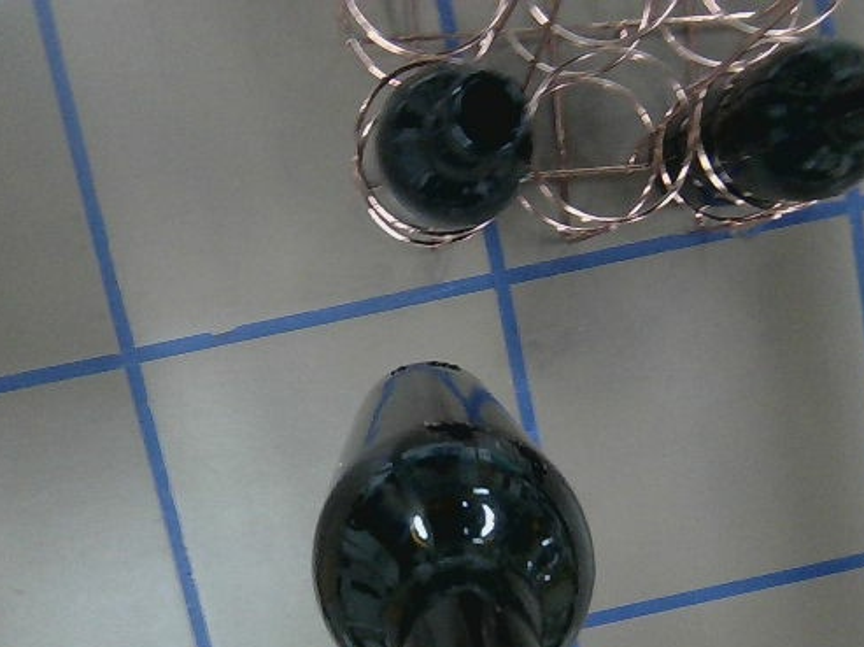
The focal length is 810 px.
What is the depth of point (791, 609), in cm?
56.0
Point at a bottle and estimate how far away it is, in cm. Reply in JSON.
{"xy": [454, 130], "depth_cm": 26.7}
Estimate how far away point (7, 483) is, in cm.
52.6
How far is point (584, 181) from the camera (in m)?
0.52
